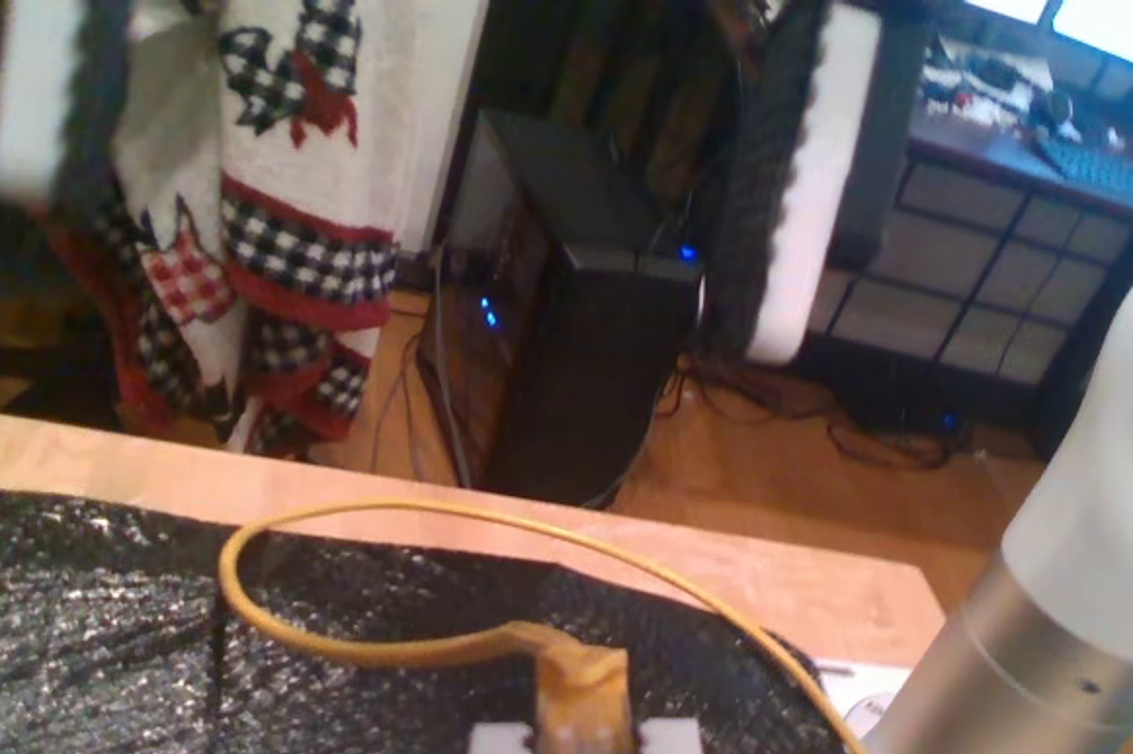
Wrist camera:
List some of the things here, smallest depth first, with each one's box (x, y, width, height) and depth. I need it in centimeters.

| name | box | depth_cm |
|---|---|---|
| checkered rooster towel | [57, 0, 365, 455] | 101.4 |
| black computer tower | [418, 111, 283, 397] | 159.6 |

